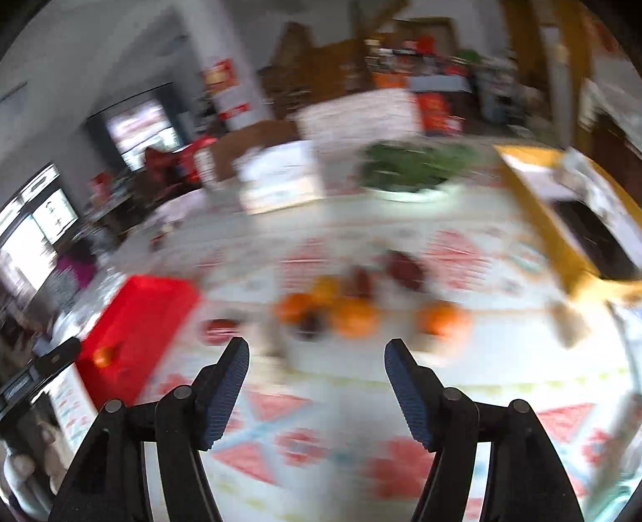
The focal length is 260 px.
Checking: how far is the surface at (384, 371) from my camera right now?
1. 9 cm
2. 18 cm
2

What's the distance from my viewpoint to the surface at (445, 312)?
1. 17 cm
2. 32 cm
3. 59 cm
1

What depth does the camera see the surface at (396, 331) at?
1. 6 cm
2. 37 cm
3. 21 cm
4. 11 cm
3

